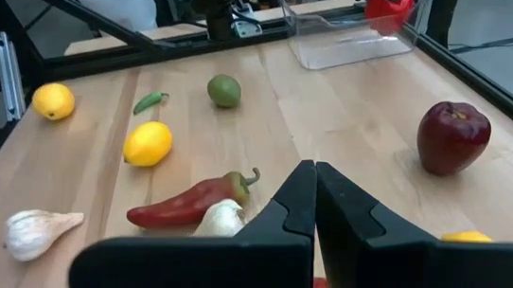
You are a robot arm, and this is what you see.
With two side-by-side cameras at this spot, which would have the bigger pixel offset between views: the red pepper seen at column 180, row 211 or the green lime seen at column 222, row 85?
the red pepper
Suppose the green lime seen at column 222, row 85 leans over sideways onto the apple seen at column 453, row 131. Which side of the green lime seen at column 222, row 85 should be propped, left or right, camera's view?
right
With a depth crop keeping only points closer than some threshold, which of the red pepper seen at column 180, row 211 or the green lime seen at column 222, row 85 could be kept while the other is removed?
the red pepper
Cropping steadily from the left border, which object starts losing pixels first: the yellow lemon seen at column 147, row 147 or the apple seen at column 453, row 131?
the yellow lemon
